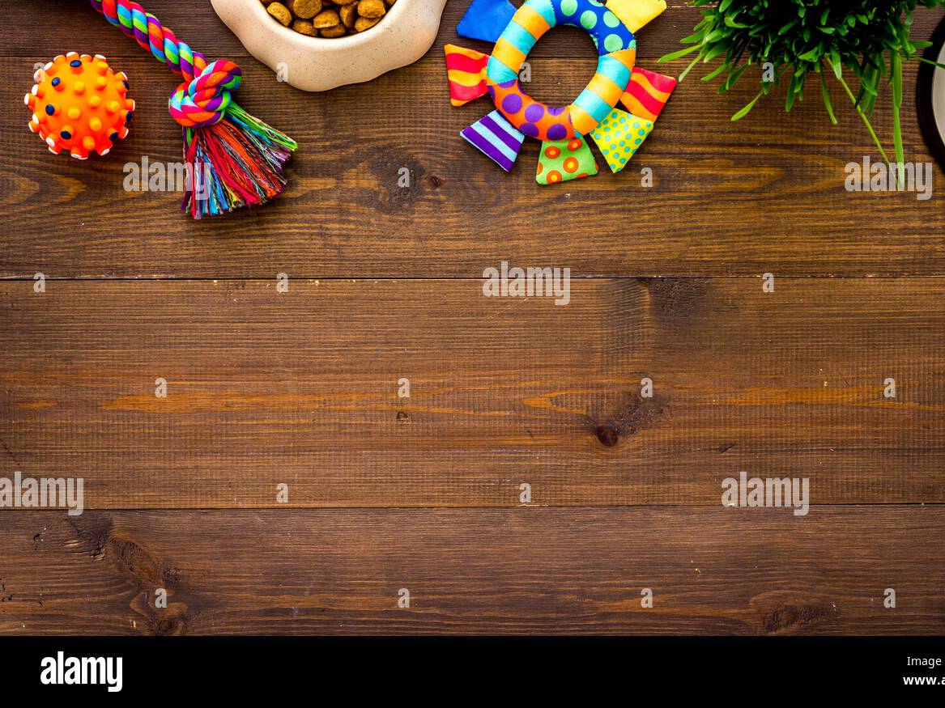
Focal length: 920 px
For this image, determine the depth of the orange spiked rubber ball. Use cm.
51.7 cm
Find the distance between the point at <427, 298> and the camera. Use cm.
56.0 cm
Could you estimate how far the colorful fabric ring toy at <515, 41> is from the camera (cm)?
54.1 cm
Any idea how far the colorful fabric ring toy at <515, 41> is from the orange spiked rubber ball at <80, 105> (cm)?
25.0 cm
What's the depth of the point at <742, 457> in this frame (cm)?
56.5 cm
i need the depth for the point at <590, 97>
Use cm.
54.3 cm
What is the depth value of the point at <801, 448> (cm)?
56.6 cm
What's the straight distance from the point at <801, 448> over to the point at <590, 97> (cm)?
25.0 cm
